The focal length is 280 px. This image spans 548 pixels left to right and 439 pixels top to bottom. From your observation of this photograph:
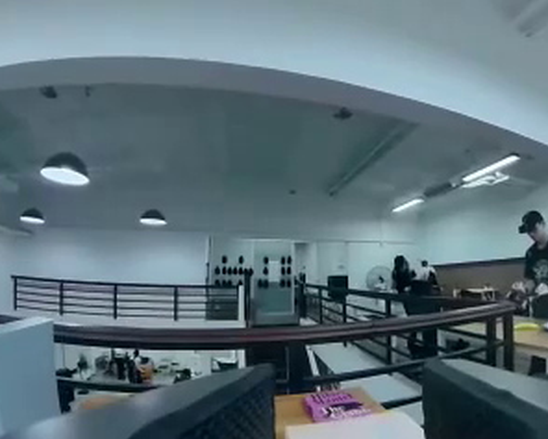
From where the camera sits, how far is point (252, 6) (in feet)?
4.409

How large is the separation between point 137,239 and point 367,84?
20.463 feet

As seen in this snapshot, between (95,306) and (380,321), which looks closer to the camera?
(380,321)

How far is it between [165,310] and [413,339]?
17.622 feet

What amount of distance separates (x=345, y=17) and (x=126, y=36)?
1178 millimetres

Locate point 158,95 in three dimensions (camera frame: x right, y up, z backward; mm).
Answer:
(-1529, 1571, -3484)

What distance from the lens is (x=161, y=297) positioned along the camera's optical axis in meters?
6.236

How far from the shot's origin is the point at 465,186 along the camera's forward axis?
428.7 cm

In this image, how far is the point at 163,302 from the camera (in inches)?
242.42

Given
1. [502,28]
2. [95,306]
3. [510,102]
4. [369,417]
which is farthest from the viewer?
[95,306]

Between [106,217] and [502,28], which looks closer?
[502,28]

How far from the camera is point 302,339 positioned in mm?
1086

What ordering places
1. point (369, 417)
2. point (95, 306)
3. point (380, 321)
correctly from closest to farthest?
1. point (369, 417)
2. point (380, 321)
3. point (95, 306)

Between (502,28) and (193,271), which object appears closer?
(502,28)

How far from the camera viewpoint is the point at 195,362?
212.63 inches

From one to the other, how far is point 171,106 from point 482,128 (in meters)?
3.656

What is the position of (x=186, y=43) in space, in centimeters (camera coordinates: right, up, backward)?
(-44.7, 82.3, -123.6)

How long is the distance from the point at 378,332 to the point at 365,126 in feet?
11.656

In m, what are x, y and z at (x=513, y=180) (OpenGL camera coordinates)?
(4.299, 0.773, -3.883)

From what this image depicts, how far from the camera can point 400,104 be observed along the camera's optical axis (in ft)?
4.569

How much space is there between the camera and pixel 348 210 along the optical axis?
6.316 meters

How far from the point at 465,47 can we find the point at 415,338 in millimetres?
2653

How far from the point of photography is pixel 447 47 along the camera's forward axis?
1.518 metres
